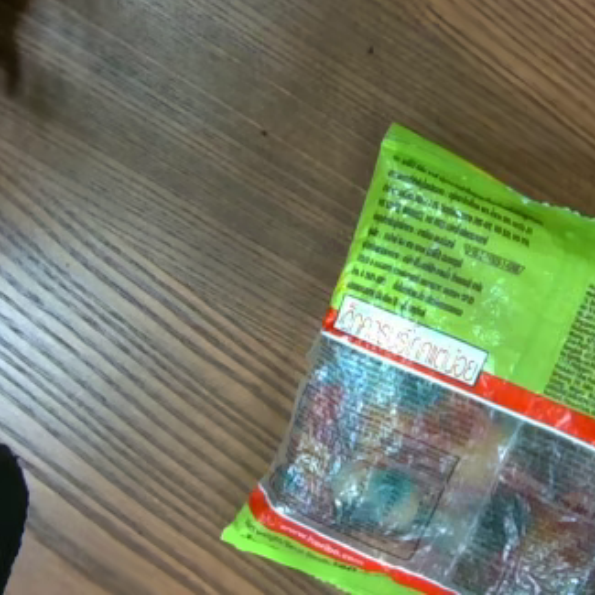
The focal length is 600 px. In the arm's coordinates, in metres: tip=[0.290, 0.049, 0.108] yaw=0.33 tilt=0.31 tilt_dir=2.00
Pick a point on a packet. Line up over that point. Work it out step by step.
Packet: at (539, 335)
Where the gripper would land: (331, 323)
Gap right in the picture ≈ 0.065 m
Gap up in the picture ≈ 0.000 m
Picture right, in the arm's axes = (cos(yaw), sin(yaw)) = (cos(0.33), sin(0.33)) = (0.946, 0.324)
Picture up, in the arm's axes = (-sin(yaw), cos(yaw)) = (-0.324, 0.946)
Move = gap right × picture right + gap up × picture up = 0.065 × (0.946, 0.324) + 0.000 × (-0.324, 0.946) = (0.061, 0.021) m
Goal = tip + move = (0.290, 0.049) + (0.061, 0.021) = (0.351, 0.070) m
Distance to move = √(0.061² + 0.021²) = 0.065 m
Already lined up (within 0.02 m)? 0.065 ≥ 0.02, so no
